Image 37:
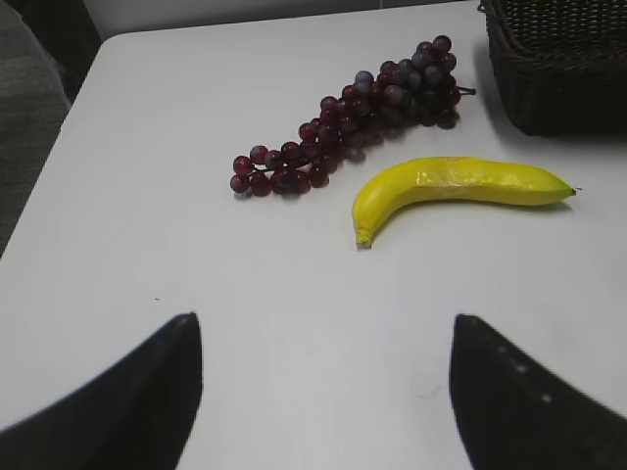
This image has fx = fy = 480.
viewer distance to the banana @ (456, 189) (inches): 16.0
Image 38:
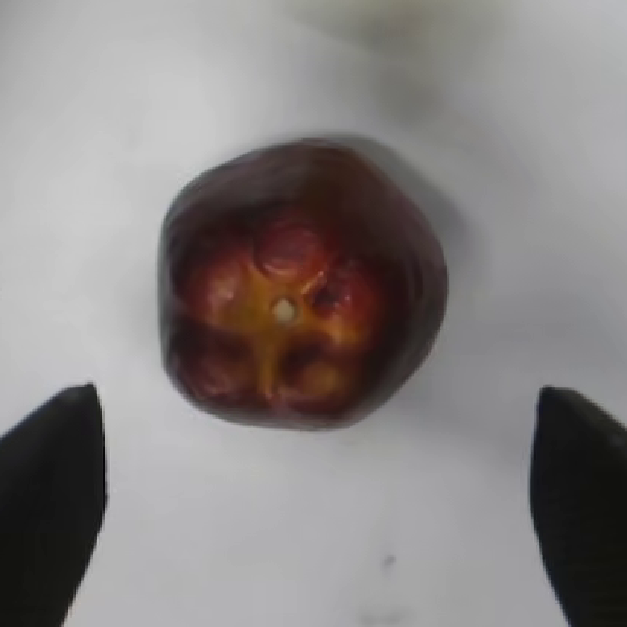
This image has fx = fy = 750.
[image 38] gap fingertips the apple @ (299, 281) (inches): 1.2
